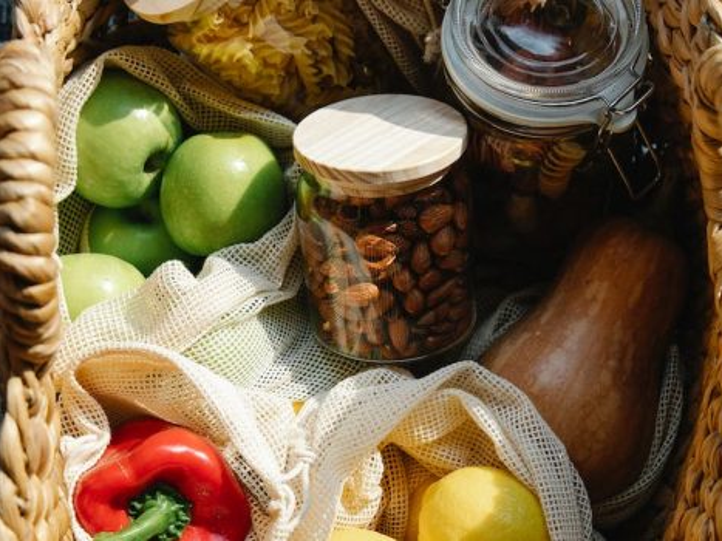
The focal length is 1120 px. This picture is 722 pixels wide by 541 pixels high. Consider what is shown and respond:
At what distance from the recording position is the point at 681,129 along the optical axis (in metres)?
0.81

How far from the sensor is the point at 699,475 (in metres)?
0.69

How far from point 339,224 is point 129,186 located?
6.8 inches

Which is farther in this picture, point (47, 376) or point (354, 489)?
point (354, 489)

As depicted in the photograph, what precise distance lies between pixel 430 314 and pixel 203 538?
0.22 meters

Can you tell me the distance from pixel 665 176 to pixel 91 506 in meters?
0.48

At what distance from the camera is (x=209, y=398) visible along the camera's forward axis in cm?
75

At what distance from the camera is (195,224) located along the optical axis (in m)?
0.83

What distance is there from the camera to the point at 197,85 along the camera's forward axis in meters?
0.87

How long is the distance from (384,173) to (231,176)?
0.15m

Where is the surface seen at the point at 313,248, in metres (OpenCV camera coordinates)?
(-0.03, -0.02, 0.81)

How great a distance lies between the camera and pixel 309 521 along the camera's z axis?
0.74m

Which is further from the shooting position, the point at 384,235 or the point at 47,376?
the point at 384,235

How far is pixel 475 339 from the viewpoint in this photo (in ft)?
2.84

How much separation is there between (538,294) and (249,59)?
29 cm

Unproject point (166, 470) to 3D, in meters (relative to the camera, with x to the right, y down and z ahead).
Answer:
(-0.13, 0.13, 0.74)

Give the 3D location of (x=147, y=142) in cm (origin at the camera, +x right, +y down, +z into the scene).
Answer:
(-16, -9, 84)

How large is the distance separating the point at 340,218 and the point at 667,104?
0.85ft

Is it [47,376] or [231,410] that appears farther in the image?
[231,410]

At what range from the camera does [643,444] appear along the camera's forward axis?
0.80 meters

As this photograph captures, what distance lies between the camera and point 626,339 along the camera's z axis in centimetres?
80
